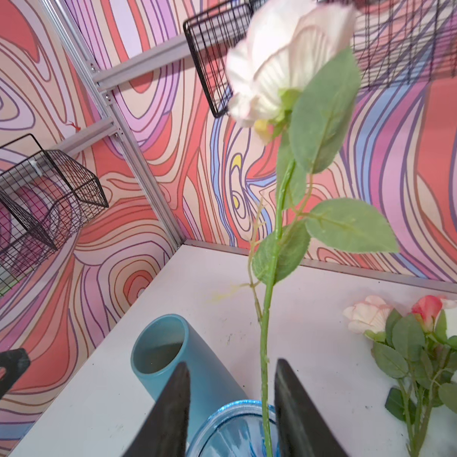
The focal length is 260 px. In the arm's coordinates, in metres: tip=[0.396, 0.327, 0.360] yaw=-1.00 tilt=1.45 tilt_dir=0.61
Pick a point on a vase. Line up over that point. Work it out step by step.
Vase: at (230, 435)
Going straight down, the gripper lands: below the image
Gap right in the image ≈ -0.044 m
Gap up in the image ≈ 0.034 m
Image right, in the arm's axes = (cos(yaw), sin(yaw)) = (cos(-1.00), sin(-1.00)) = (0.540, -0.841)
Image up, in the arm's axes = (-sin(yaw), cos(yaw)) = (0.841, 0.540)
Move = gap right × image right + gap up × image up = -0.044 × (0.540, -0.841) + 0.034 × (0.841, 0.540) = (0.005, 0.055) m
New position = tip + move = (0.396, 0.327) + (0.005, 0.055) = (0.401, 0.382) m
Length of the move = √(0.005² + 0.055²) = 0.055 m
Lined up before moving (within 0.02 m)? 0.055 ≥ 0.02, so no
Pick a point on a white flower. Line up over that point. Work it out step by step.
White flower: at (299, 32)
Going straight down, the gripper lands: below the image
Gap right in the image ≈ 0.068 m
Gap up in the image ≈ 0.105 m
Image right, in the arm's axes = (cos(yaw), sin(yaw)) = (cos(-1.00), sin(-1.00)) = (0.540, -0.841)
Image up, in the arm's axes = (-sin(yaw), cos(yaw)) = (0.841, 0.540)
Move = gap right × image right + gap up × image up = 0.068 × (0.540, -0.841) + 0.105 × (0.841, 0.540) = (0.125, 0.000) m
New position = tip + move = (0.396, 0.327) + (0.125, 0.000) = (0.521, 0.327) m
Length of the move = √(0.125² + 0.000²) = 0.125 m
Lined up before moving (within 0.02 m)? 0.125 ≥ 0.02, so no
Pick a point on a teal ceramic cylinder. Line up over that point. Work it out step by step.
Teal ceramic cylinder: at (170, 343)
Going straight down, the gripper lands: below the image
Gap right in the image ≈ -0.129 m
Gap up in the image ≈ 0.142 m
Image right, in the arm's axes = (cos(yaw), sin(yaw)) = (cos(-1.00), sin(-1.00)) = (0.540, -0.841)
Image up, in the arm's axes = (-sin(yaw), cos(yaw)) = (0.841, 0.540)
Move = gap right × image right + gap up × image up = -0.129 × (0.540, -0.841) + 0.142 × (0.841, 0.540) = (0.050, 0.185) m
New position = tip + move = (0.396, 0.327) + (0.050, 0.185) = (0.446, 0.512) m
Length of the move = √(0.050² + 0.185²) = 0.192 m
Lined up before moving (within 0.02 m)? 0.192 ≥ 0.02, so no
